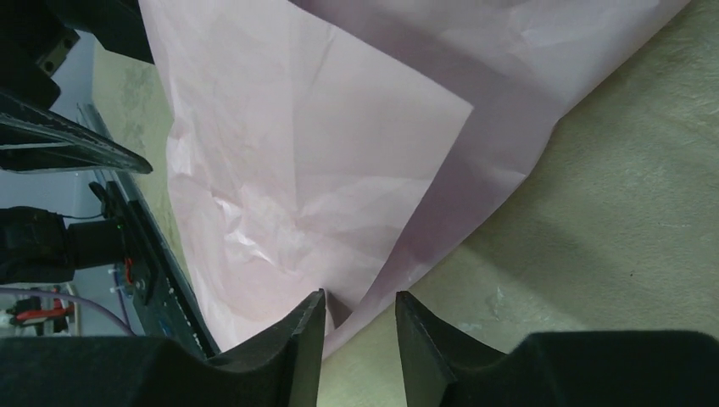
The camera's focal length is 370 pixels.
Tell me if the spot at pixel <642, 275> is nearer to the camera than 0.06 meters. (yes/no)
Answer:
No
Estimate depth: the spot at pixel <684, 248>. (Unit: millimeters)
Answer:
Roughly 124 millimeters from the viewpoint.
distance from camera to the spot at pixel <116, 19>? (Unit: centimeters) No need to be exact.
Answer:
Estimated at 21 centimeters.
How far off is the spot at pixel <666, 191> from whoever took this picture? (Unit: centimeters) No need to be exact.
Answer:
About 13 centimeters.
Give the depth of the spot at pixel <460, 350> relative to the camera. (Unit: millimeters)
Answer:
Approximately 80 millimeters.
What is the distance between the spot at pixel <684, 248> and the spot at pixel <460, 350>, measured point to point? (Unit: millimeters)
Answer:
The distance is about 101 millimeters.
